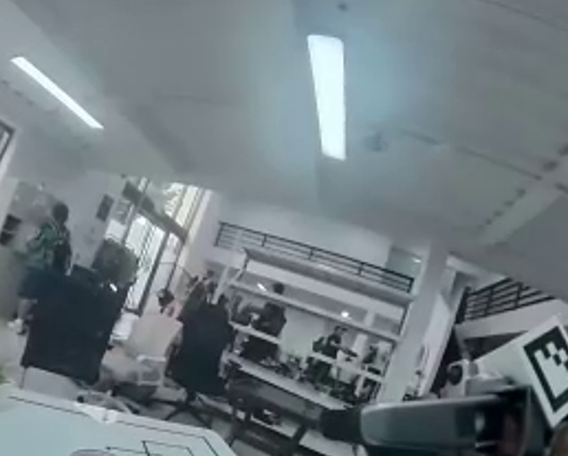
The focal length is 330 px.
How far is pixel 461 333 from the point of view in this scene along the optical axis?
7.971 metres

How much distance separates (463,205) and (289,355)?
2.407 metres

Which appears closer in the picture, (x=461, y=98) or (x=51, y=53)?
(x=461, y=98)

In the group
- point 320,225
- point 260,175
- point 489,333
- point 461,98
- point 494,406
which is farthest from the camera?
point 489,333

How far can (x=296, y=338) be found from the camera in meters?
3.613

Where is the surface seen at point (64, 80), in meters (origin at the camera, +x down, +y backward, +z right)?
(-1.769, -3.224, -2.259)

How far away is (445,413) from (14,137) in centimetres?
532.0

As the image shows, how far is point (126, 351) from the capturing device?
2.319 metres

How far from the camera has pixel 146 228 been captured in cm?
452.0

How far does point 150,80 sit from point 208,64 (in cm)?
70.4

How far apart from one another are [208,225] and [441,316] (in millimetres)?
4160

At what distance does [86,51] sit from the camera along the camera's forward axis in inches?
106.80

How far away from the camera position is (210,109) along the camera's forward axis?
129.79 inches

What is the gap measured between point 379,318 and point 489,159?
1995 millimetres

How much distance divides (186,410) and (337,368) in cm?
177.5

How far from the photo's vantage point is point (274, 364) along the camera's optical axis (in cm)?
347.2

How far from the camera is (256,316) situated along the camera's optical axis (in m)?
3.637

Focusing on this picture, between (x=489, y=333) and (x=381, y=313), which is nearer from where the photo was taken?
(x=381, y=313)

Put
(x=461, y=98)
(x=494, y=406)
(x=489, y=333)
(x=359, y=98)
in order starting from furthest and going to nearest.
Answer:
(x=489, y=333) → (x=359, y=98) → (x=461, y=98) → (x=494, y=406)

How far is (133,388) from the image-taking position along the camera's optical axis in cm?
228.8

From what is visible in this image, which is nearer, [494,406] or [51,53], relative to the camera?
[494,406]

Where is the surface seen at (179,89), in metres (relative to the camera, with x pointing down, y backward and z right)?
(-1.346, -3.106, -0.926)

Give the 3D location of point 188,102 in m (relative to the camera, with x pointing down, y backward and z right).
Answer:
(-1.271, -3.277, -0.892)
